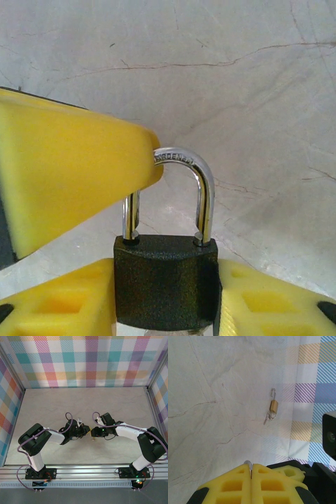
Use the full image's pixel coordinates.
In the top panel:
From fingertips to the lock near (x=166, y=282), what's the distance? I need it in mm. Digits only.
15

